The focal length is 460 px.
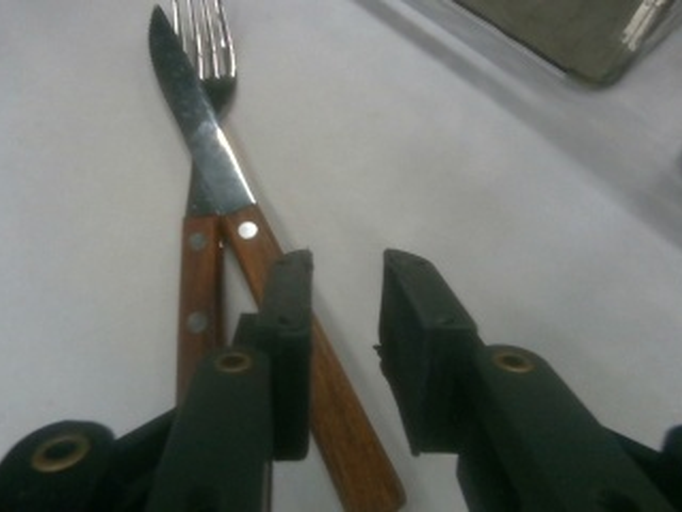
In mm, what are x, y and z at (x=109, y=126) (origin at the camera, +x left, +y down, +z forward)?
(92, -51, 177)

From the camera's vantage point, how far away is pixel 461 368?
74 millimetres

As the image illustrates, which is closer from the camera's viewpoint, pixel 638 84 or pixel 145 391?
pixel 145 391

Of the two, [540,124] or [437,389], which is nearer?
[437,389]

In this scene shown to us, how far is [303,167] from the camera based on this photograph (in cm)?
16.5

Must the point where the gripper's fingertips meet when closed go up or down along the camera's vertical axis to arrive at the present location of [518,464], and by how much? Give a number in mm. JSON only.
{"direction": "down", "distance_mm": 17}

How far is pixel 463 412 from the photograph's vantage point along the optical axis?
7.2 cm

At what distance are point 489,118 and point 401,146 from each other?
0.03 metres

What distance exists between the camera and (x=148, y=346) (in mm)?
145

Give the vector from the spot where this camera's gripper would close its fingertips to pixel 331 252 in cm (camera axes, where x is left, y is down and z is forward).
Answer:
(0.4, -0.8, 4.0)

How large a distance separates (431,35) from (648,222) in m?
0.10

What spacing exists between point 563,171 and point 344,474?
119 millimetres

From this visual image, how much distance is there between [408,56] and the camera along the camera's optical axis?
18.0cm

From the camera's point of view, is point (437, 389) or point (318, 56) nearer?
point (437, 389)

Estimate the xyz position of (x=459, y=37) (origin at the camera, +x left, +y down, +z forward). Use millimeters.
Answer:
(-45, -84, 181)

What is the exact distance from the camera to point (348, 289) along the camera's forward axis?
0.15 metres

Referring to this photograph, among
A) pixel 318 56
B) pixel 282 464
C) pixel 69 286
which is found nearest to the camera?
pixel 282 464

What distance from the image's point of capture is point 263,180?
164 millimetres

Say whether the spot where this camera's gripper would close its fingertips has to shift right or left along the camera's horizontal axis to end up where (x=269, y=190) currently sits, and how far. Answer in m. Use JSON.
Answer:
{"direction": "left", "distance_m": 0.026}

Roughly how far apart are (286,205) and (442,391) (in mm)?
100

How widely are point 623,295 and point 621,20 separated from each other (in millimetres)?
82

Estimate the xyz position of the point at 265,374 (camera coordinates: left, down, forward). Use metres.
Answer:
(0.011, 0.017, 0.066)

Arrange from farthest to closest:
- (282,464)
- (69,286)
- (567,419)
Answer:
1. (69,286)
2. (282,464)
3. (567,419)

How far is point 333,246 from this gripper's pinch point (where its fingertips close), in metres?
0.04

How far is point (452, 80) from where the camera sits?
17.5 centimetres

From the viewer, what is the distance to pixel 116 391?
141 millimetres

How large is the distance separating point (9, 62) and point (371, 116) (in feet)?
0.54
